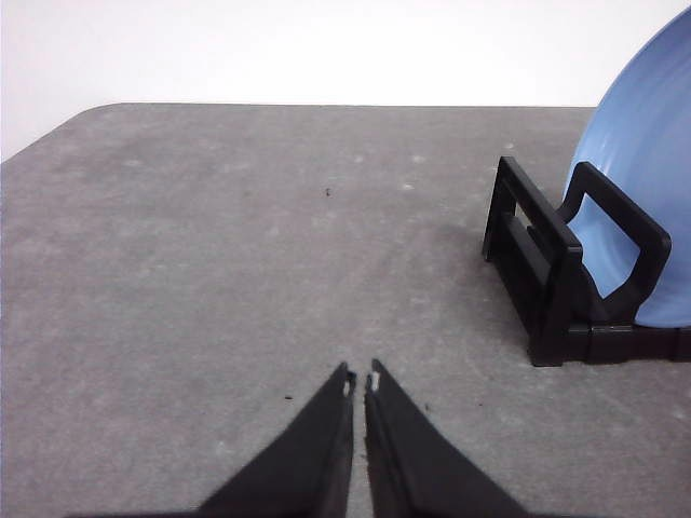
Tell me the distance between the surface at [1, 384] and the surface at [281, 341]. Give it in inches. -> About 5.9 inches.
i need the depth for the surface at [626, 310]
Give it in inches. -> The camera is 10.7 inches from the surface at [626, 310].
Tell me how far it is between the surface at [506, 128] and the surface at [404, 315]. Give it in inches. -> They're about 15.3 inches apart.
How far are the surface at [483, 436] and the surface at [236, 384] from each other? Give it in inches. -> Looks like 5.2 inches.
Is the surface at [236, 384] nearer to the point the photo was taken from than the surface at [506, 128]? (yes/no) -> yes
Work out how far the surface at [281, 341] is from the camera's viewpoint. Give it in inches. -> 11.6 inches from the camera.
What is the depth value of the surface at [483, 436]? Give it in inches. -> Its depth is about 9.5 inches.
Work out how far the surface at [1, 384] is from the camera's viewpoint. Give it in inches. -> It's 10.5 inches away.
